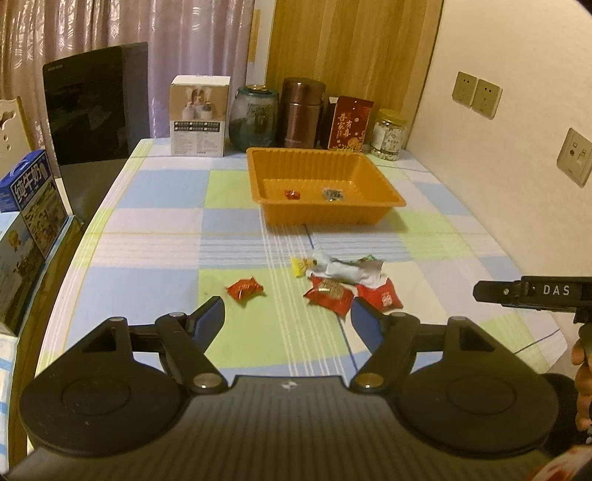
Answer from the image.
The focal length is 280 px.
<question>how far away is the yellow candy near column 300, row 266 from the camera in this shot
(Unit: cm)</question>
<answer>The camera is 38.9 cm from the yellow candy near column 300, row 266.</answer>
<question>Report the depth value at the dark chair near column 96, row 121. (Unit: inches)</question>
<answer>Close to 25.7 in.</answer>
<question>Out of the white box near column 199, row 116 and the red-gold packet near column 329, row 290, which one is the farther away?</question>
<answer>The white box is the more distant one.</answer>
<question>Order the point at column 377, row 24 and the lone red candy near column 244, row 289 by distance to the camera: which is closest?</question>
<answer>The lone red candy near column 244, row 289 is closer to the camera.</answer>
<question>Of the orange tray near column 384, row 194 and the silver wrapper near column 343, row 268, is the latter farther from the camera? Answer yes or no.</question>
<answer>no</answer>
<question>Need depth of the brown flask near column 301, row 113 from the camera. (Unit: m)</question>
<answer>It's roughly 0.635 m from the lens.</answer>
